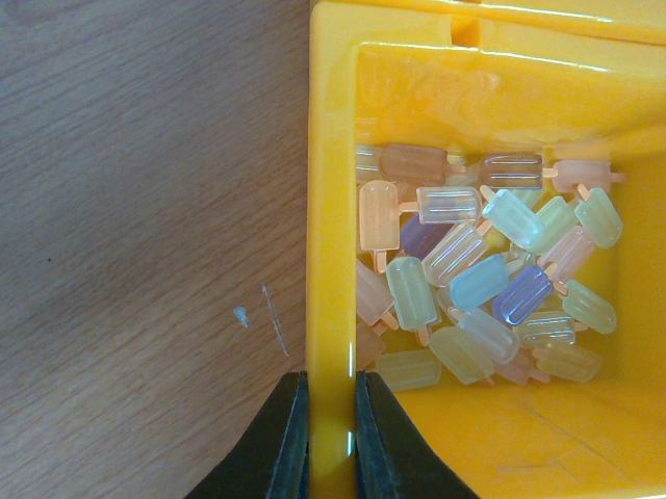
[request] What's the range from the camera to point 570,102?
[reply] 0.128 metres
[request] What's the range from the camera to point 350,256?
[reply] 0.090 metres
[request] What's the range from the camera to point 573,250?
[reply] 0.176 metres
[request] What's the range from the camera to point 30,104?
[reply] 0.144 metres
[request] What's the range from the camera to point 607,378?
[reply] 0.178 metres
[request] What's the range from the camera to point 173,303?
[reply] 0.152 metres
